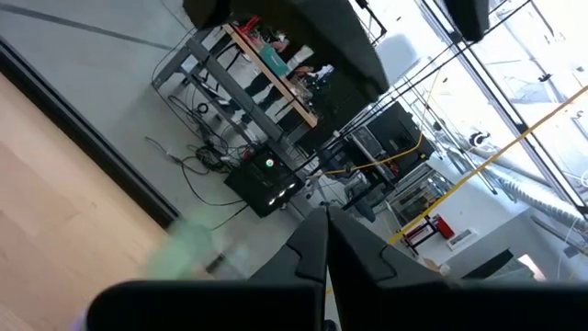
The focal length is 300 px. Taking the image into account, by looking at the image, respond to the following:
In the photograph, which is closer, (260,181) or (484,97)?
(260,181)

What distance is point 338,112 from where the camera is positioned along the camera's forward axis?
2998 millimetres

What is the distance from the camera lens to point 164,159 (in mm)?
1972

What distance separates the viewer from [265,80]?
2.565m

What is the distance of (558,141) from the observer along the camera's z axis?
3719mm

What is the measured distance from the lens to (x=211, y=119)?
2.863m

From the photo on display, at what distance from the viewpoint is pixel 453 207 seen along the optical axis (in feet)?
16.173

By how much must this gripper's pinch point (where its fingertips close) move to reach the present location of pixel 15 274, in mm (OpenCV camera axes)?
(-217, 60, 106)

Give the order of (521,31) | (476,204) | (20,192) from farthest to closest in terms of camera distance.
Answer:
(476,204)
(521,31)
(20,192)

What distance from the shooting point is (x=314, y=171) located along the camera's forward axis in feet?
10.569

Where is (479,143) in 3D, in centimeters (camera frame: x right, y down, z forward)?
(255.2, -32.5, 409.2)

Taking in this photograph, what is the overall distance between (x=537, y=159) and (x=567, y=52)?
56.79 inches

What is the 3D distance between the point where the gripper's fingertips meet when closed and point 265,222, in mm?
2508

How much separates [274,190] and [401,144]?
51.52 inches

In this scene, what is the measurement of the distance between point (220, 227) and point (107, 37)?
185.4 cm

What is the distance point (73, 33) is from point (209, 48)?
0.949 metres

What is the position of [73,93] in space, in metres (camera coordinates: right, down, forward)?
(-1.265, -0.421, 1.670)

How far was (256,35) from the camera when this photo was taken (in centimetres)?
248.7

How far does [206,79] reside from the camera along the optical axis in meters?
2.718

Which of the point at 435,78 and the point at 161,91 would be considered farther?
the point at 435,78

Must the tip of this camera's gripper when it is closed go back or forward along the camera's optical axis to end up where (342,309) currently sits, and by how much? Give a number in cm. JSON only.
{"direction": "back", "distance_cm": 2.8}

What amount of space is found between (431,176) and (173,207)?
450.6cm

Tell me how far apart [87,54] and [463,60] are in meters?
3.900

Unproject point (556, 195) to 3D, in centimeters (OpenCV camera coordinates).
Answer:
(361.3, 39.0, 406.3)

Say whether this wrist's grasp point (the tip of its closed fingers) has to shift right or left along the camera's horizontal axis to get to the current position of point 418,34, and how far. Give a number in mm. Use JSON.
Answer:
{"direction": "right", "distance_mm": 1520}

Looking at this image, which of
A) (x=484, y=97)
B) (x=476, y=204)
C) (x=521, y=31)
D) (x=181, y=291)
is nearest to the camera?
(x=181, y=291)

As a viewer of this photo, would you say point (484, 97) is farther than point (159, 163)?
Yes
